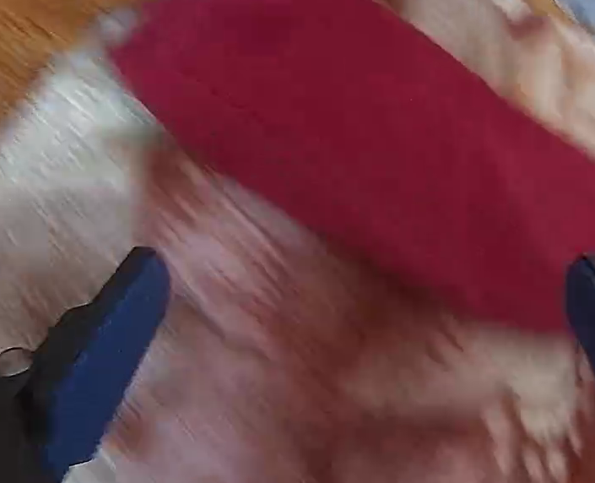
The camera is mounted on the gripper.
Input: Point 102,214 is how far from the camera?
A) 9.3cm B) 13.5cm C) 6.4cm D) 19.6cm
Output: B
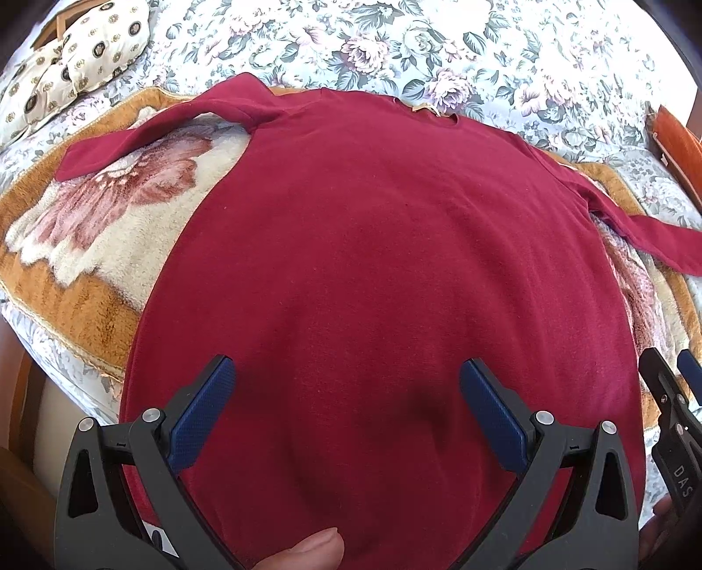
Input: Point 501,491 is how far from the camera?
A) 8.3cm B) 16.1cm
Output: A
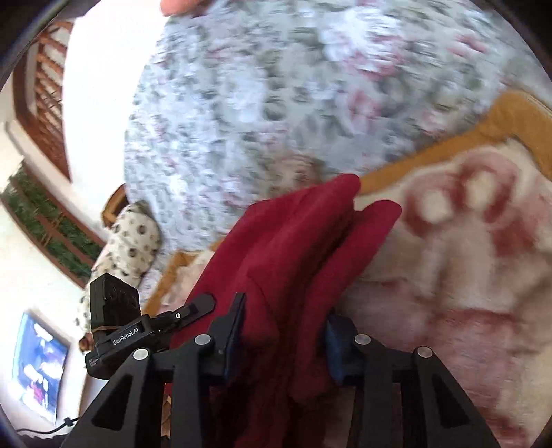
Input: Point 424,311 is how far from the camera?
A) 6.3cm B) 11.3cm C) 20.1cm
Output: B
